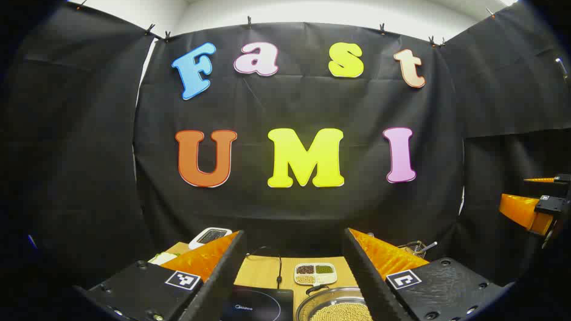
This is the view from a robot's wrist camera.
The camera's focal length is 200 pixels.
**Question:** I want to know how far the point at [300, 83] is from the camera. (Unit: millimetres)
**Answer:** 811 millimetres

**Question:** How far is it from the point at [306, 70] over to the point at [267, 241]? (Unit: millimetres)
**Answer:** 904 millimetres

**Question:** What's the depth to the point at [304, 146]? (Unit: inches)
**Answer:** 32.2 inches

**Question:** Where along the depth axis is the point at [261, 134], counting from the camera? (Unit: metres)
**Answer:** 0.818 metres

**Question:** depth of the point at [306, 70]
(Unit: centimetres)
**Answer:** 81.0 centimetres

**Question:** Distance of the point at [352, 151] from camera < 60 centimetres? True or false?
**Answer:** false

